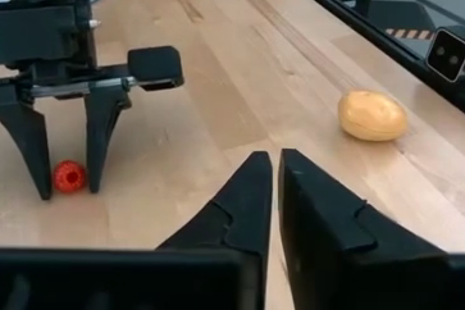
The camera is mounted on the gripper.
### The distance from the gripper fingertips to the berry at column 68, row 176 is what in centimeters?
24.6 centimetres

